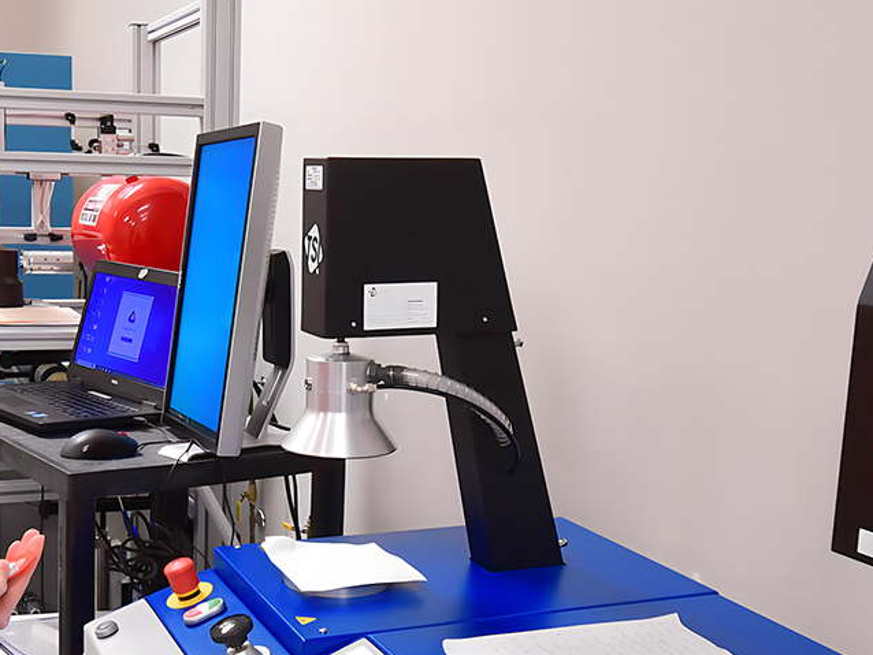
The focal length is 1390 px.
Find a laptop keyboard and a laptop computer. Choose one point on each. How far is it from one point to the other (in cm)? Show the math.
Laptop keyboard: at (75, 399), depth ≈ 167.1 cm
Laptop computer: at (101, 358), depth ≈ 174.9 cm
Difference across the image ≈ 6.0 cm
Depth difference = 174.9 - 167.1 = 7.8 cm
Distance = √(difference across the image² + depth difference²) = √(6.0² + 7.8²) = 9.8 cm
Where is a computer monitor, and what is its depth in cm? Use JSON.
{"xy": [225, 283], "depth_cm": 132.5}
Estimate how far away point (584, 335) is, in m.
1.356
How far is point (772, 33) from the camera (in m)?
1.117
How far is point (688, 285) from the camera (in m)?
1.213
